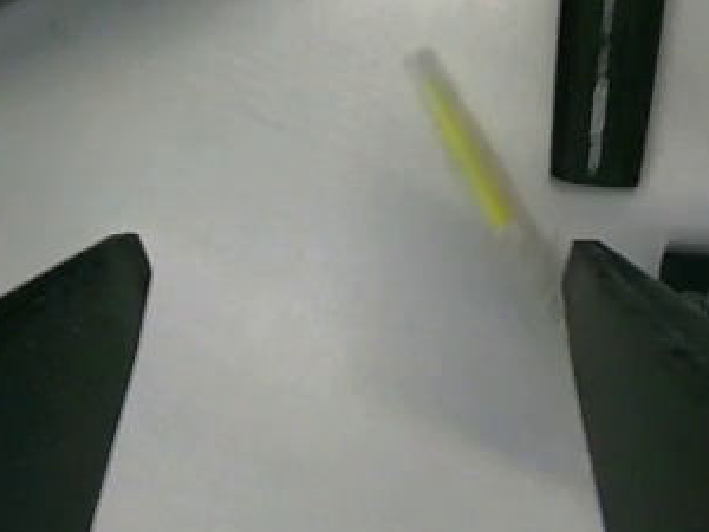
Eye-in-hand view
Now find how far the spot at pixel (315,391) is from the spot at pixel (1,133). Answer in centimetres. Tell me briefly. Best guess: 13 cm.
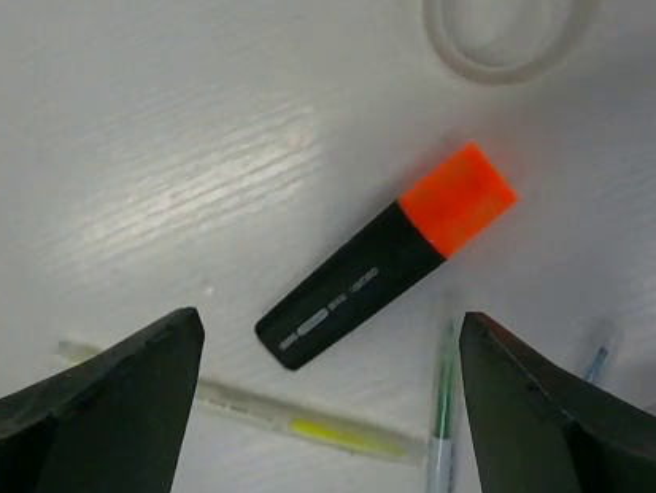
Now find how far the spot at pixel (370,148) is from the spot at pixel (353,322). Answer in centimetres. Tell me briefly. Best guess: 6 cm.
